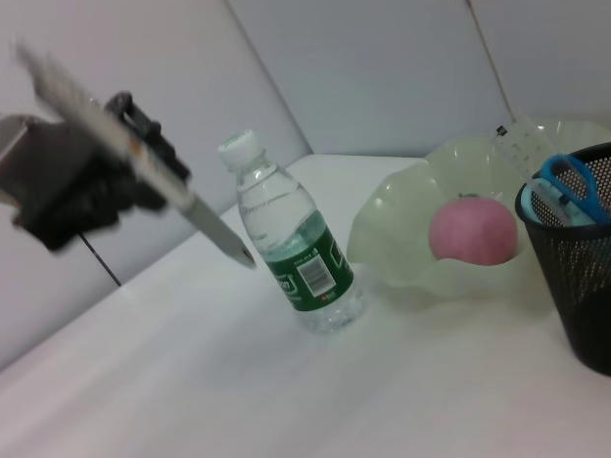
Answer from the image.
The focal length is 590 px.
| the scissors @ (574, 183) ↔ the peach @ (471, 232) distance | 104 mm. |
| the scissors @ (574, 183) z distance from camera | 335 mm. |
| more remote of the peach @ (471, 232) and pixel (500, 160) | Pixel (500, 160). |
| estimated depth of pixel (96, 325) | 763 mm. |
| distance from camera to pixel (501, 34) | 536 mm. |
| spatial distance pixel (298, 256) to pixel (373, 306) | 86 mm. |
